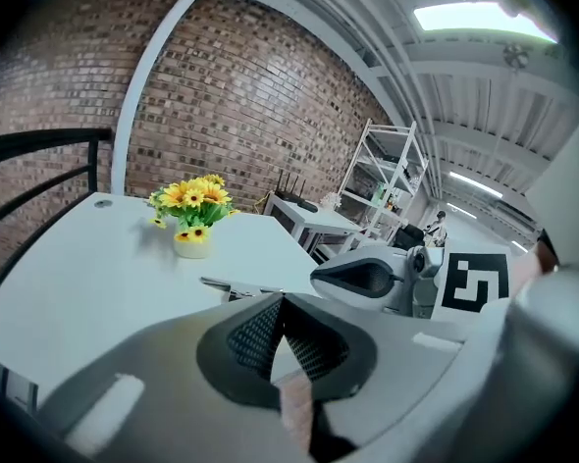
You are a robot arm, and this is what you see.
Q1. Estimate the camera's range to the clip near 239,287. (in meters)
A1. It's roughly 0.291 m from the lens.

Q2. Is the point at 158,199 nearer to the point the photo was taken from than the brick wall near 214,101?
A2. Yes.

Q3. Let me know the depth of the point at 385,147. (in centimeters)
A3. I'd estimate 174.0 cm.

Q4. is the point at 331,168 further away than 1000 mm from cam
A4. Yes.

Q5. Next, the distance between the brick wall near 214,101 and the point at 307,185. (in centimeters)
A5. Somewhere around 115.4 cm.

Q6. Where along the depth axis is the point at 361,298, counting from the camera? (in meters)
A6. The point at 361,298 sits about 0.134 m away.

